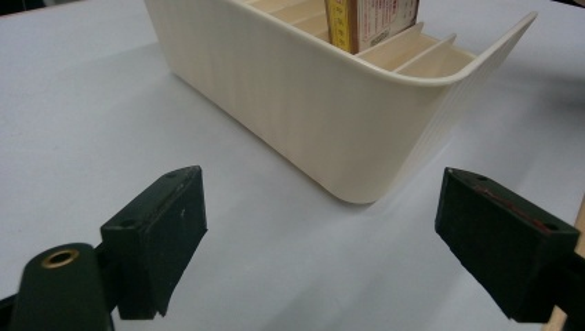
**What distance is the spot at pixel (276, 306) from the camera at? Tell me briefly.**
Seen from the camera, the spot at pixel (276, 306) lies at a depth of 19.6 centimetres.

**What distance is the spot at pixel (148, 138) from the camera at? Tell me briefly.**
Seen from the camera, the spot at pixel (148, 138) lies at a depth of 28.2 centimetres.

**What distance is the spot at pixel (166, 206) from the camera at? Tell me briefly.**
Seen from the camera, the spot at pixel (166, 206) lies at a depth of 7.5 centimetres.

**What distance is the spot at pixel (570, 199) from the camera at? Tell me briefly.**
Seen from the camera, the spot at pixel (570, 199) lies at a depth of 27.6 centimetres.

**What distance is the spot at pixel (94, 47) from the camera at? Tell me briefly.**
Seen from the camera, the spot at pixel (94, 47) lies at a depth of 37.3 centimetres.

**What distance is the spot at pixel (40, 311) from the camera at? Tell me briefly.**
Seen from the camera, the spot at pixel (40, 311) lies at a depth of 4.8 centimetres.

